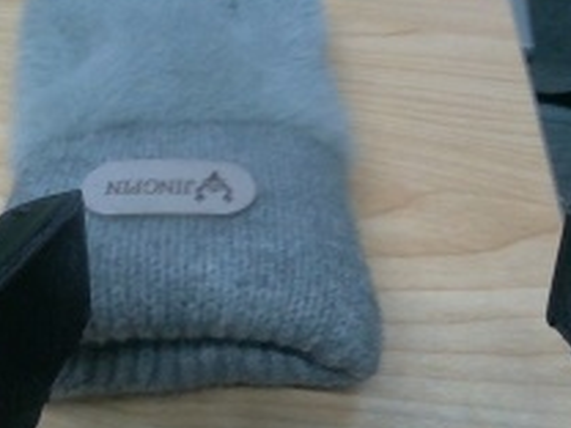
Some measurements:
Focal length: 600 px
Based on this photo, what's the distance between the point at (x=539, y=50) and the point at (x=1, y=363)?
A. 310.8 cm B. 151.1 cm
B
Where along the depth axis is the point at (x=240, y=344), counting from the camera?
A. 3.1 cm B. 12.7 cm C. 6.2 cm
B
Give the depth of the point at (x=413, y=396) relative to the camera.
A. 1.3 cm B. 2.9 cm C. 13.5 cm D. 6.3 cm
C
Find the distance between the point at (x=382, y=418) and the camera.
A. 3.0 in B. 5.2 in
B
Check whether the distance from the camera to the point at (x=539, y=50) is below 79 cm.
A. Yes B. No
B
